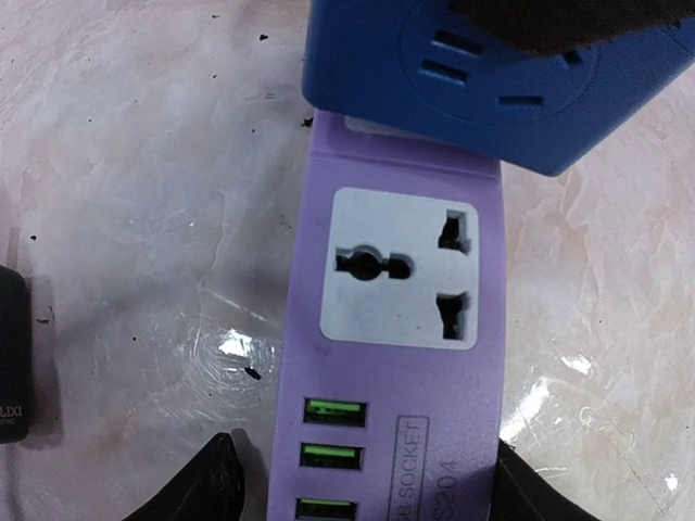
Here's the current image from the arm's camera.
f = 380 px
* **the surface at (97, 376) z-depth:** 10 centimeters
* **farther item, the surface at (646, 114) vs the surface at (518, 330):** the surface at (646, 114)
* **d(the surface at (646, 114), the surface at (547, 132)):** 15 centimeters
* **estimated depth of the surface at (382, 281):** 8 centimeters
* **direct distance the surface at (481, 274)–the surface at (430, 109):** 4 centimeters
